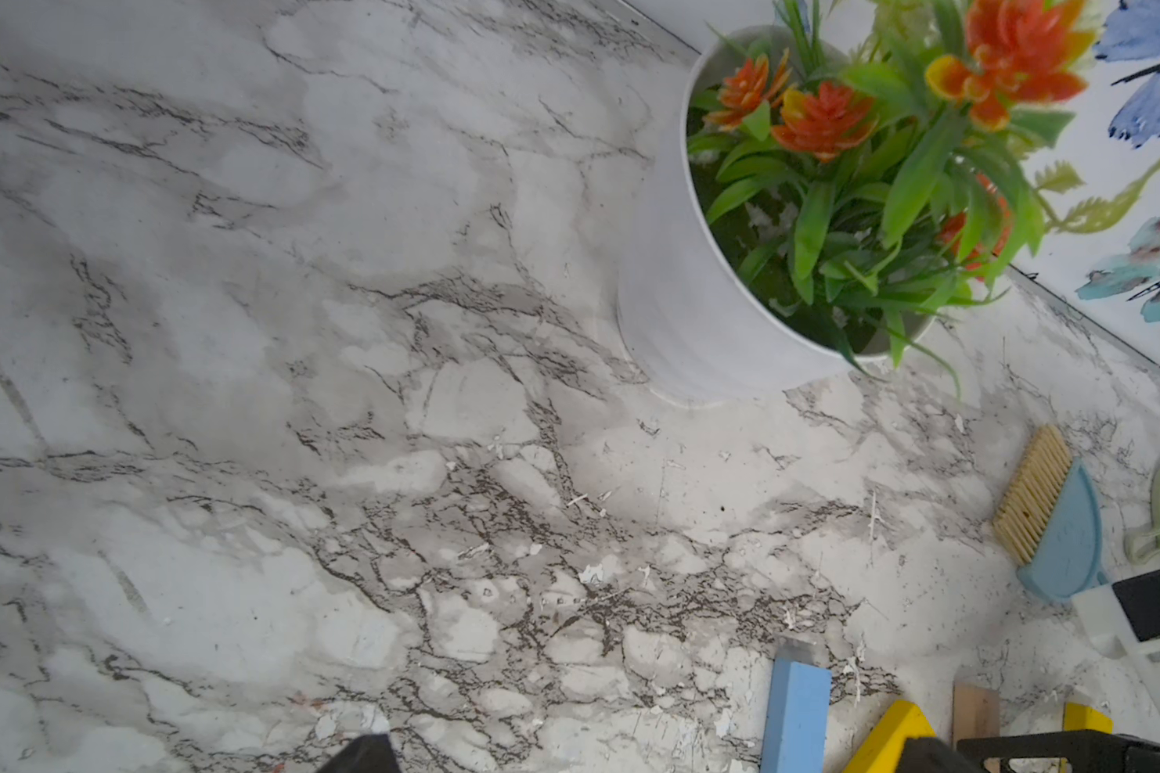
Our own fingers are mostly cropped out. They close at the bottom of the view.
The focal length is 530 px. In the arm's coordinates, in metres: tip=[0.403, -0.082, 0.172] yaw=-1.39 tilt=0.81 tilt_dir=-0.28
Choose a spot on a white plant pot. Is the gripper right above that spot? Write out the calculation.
White plant pot: pixel (697, 306)
Where the gripper would land: (492, 661)
Error right in the image ≈ 0.051 m
Error up in the image ≈ 0.126 m
Image right, in the arm's axes = (cos(yaw), sin(yaw)) = (cos(-1.39), sin(-1.39)) = (0.180, -0.984)
Image up, in the arm's axes = (-sin(yaw), cos(yaw)) = (0.984, 0.180)
Move = error right * image right + error up * image up = 0.051 * (0.180, -0.984) + 0.126 * (0.984, 0.180) = (0.133, -0.028) m
Target = tip + move = (0.403, -0.082) + (0.133, -0.028) = (0.536, -0.110) m
Length of the move = sqrt(0.133^2 + (-0.028)^2) = 0.136 m
Lined up (within 0.02 m)? 0.136 >= 0.02, so no
